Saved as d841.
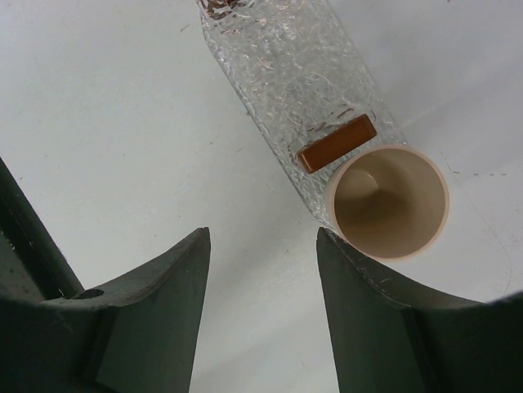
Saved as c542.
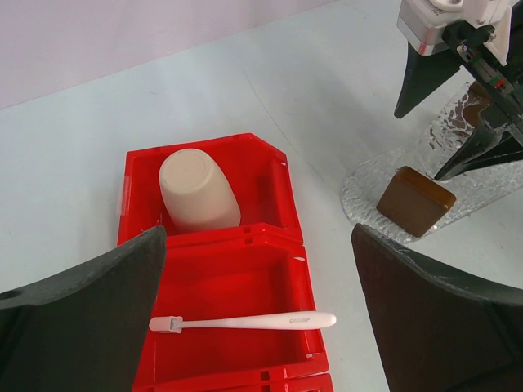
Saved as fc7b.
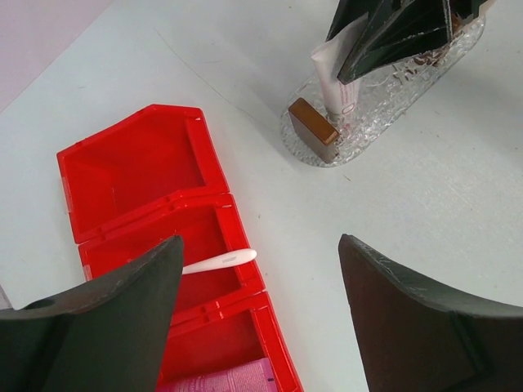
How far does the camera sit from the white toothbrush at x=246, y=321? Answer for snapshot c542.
288 millimeters.

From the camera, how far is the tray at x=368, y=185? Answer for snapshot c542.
402 millimeters.

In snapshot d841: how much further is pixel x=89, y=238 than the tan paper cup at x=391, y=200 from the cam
51 millimeters.

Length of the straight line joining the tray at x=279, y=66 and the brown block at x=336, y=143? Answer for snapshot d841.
119 millimeters.

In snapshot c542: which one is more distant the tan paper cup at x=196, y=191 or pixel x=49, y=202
Pixel x=49, y=202.

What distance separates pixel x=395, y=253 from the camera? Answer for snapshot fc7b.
366 millimeters.

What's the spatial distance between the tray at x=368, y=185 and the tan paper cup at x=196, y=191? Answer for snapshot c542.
216 millimeters.

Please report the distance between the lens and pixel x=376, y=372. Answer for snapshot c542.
304 millimeters.

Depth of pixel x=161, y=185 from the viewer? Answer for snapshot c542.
326 millimeters.

